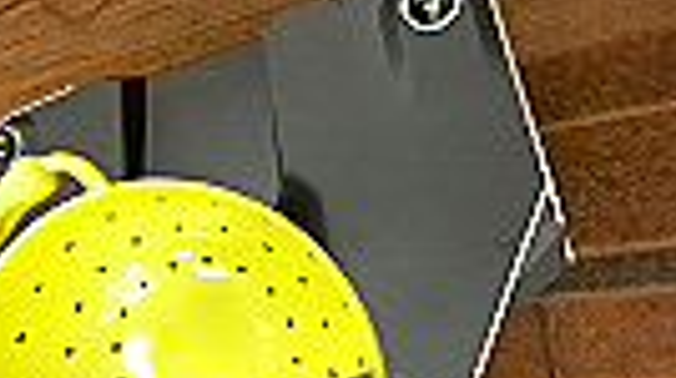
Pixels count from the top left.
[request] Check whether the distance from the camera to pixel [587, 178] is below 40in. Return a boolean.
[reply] true
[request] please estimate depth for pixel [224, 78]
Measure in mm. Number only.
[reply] 534
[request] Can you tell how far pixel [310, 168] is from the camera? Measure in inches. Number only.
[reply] 17.5
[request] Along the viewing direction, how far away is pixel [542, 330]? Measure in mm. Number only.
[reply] 629
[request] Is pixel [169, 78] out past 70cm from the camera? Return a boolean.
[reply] false
